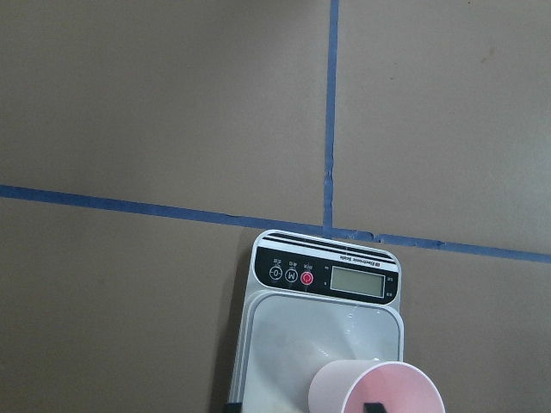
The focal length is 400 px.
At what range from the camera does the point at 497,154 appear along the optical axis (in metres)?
0.475

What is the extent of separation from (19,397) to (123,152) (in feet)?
0.687

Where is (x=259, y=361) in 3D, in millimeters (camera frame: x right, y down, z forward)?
(-13, 123, 322)

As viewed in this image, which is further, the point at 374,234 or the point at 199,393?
the point at 374,234

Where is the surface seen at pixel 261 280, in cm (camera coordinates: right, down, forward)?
(-1.3, 6.3, 35.1)

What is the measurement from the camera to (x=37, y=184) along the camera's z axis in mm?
334

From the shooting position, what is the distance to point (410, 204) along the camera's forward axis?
428mm

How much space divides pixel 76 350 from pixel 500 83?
1.795ft

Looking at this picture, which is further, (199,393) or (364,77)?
(364,77)

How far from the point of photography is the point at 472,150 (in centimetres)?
46.6

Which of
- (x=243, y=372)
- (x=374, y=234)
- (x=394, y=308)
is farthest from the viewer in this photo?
(x=374, y=234)

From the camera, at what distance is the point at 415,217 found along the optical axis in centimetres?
42.7

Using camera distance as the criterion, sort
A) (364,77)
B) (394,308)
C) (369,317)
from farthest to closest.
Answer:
(364,77), (394,308), (369,317)

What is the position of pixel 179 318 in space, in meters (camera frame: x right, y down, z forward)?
(-0.082, 0.094, 0.343)

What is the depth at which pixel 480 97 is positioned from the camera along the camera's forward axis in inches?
19.12

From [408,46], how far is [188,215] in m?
0.326

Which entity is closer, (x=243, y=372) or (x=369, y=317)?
(x=243, y=372)

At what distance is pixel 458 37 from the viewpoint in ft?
1.629

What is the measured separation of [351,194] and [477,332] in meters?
0.196

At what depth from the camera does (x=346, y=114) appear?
0.430 m

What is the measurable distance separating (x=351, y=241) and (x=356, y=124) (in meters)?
0.127

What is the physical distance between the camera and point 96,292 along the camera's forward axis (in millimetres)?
329

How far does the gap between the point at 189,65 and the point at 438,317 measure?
356 mm
